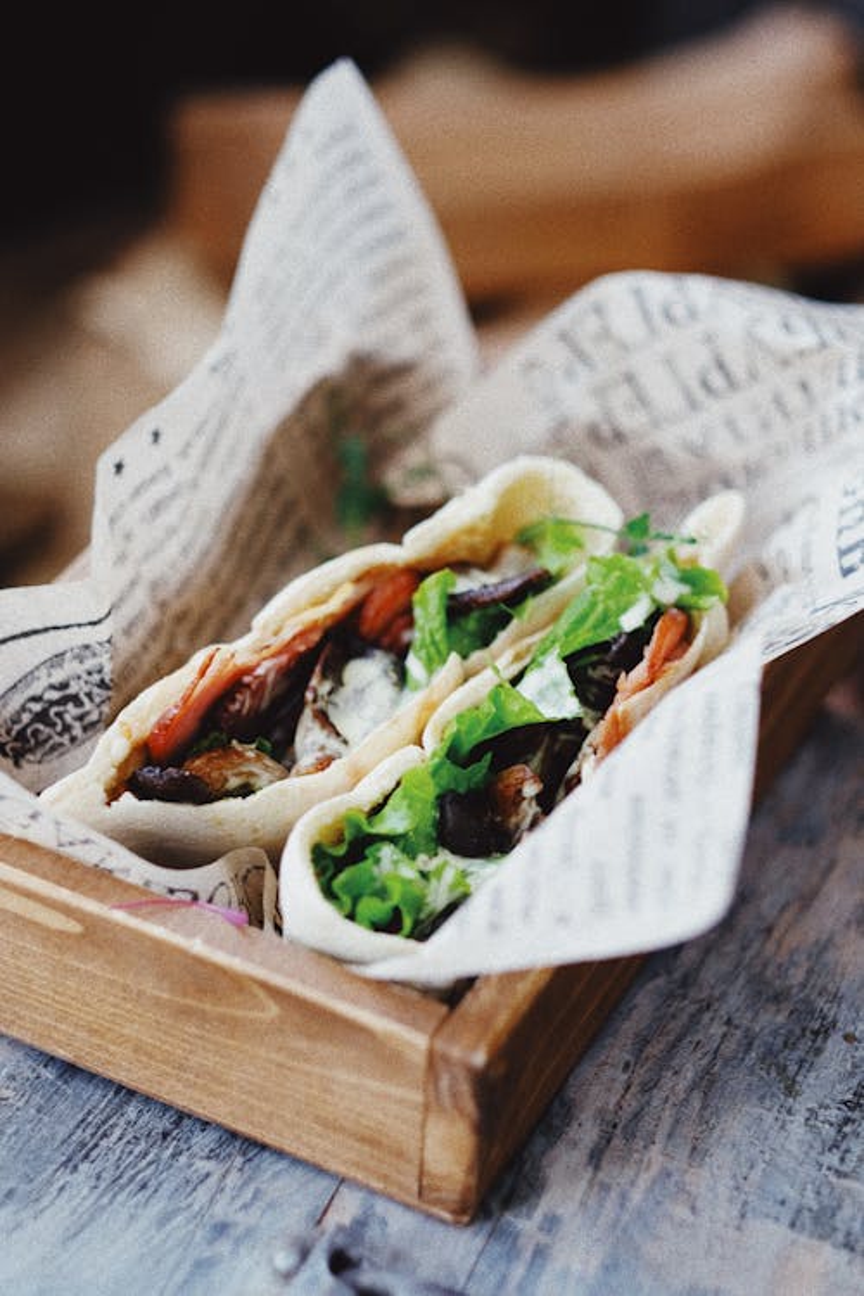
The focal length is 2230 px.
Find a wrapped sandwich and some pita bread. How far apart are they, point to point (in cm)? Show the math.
Wrapped sandwich: pixel (339, 669), depth ~ 51.6 cm
Pita bread: pixel (329, 607), depth ~ 51.5 cm
Offset in the image plane ~ 1.5 cm
Depth offset = 51.6 - 51.5 = 0.1 cm
Straight-line distance = sqrt(offset in the image plane**2 + depth offset**2) = sqrt(1.5**2 + 0.1**2) = 1.5 cm
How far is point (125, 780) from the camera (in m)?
0.479
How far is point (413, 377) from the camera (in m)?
0.629
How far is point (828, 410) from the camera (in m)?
0.574
